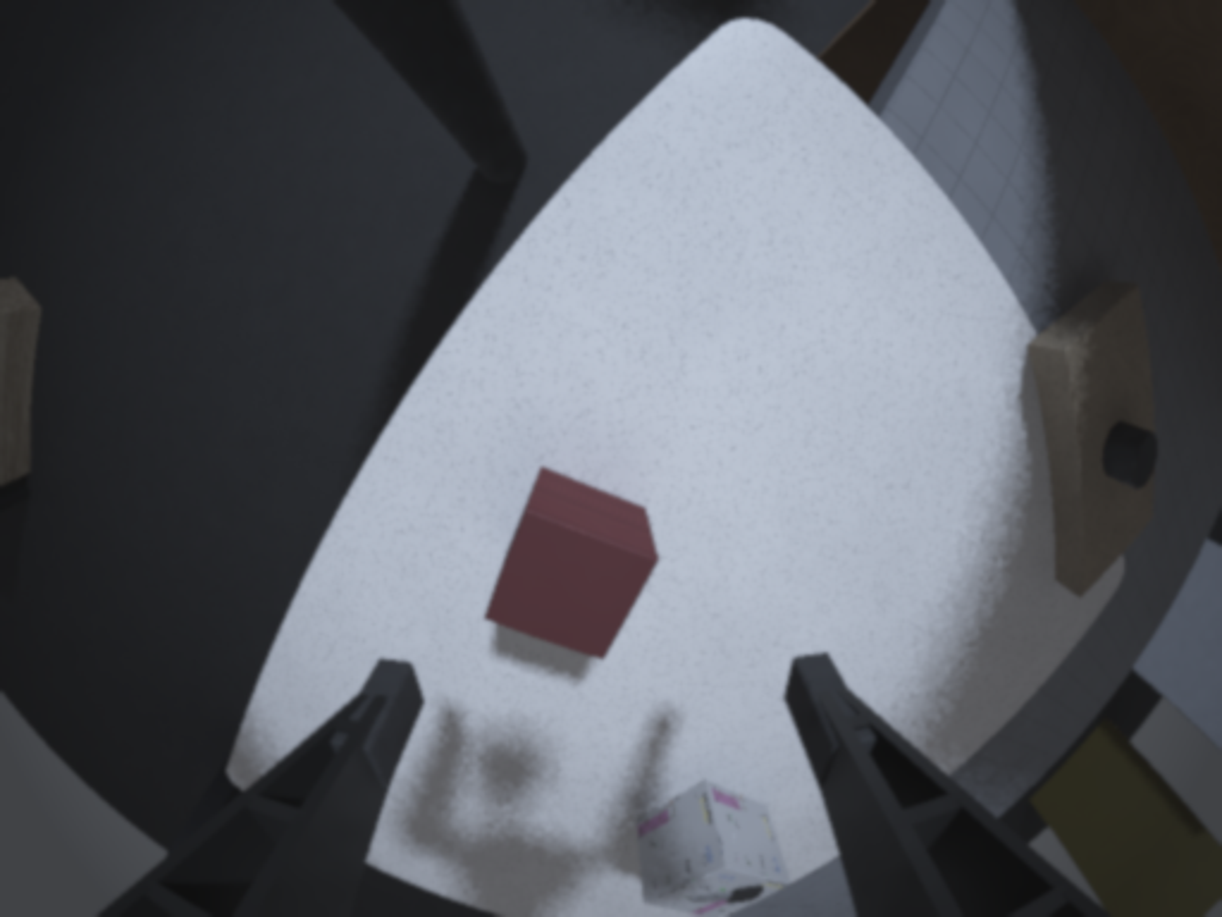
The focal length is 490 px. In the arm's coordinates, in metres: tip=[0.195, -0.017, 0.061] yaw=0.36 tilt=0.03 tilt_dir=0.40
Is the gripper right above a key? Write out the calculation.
Key: pixel (733, 896)
Going straight down, the gripper lands at: (599, 597)
Gap right in the image ≈ 0.063 m
Gap up in the image ≈ -0.197 m
Image right, in the arm's axes = (cos(yaw), sin(yaw)) = (cos(0.36), sin(0.36)) = (0.936, 0.352)
Image up, in the arm's axes = (-sin(yaw), cos(yaw)) = (-0.352, 0.936)
Move = gap right × image right + gap up × image up = 0.063 × (0.936, 0.352) + (-0.197) × (-0.352, 0.936) = (0.128, -0.162) m
Goal = tip + move = (0.195, -0.017) + (0.128, -0.162) = (0.323, -0.179) m
Distance to move = √(0.128² + (-0.162)²) = 0.206 m
Lined up (within 0.02 m)? 0.206 ≥ 0.02, so no
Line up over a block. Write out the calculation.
Block: pixel (574, 564)
Going straight down, the gripper lands at: (599, 597)
Gap right in the image ≈ -0.007 m
Gap up in the image ≈ 0.012 m
Image right, in the arm's axes = (cos(yaw), sin(yaw)) = (cos(0.36), sin(0.36)) = (0.936, 0.352)
Image up, in the arm's axes = (-sin(yaw), cos(yaw)) = (-0.352, 0.936)
Move = gap right × image right + gap up × image up = -0.007 × (0.936, 0.352) + 0.012 × (-0.352, 0.936) = (-0.011, 0.009) m
Goal = tip + move = (0.195, -0.017) + (-0.011, 0.009) = (0.184, -0.008) m
Distance to move = √((-0.011)² + 0.009²) = 0.014 m
Already lined up (within 0.02 m)? 0.014 < 0.02, so yes
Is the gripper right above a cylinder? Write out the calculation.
Cylinder: pixel (1130, 454)
Going straight down, the gripper lands at: (599, 597)
Gap right in the image ≈ 0.251 m
Gap up in the image ≈ 0.037 m
Image right, in the arm's axes = (cos(yaw), sin(yaw)) = (cos(0.36), sin(0.36)) = (0.936, 0.352)
Image up, in the arm's axes = (-sin(yaw), cos(yaw)) = (-0.352, 0.936)
Move = gap right × image right + gap up × image up = 0.251 × (0.936, 0.352) + 0.037 × (-0.352, 0.936) = (0.222, 0.123) m
Goal = tip + move = (0.195, -0.017) + (0.222, 0.123) = (0.417, 0.106) m
Distance to move = √(0.222² + 0.123²) = 0.254 m
Lined up (within 0.02 m)? 0.254 ≥ 0.02, so no
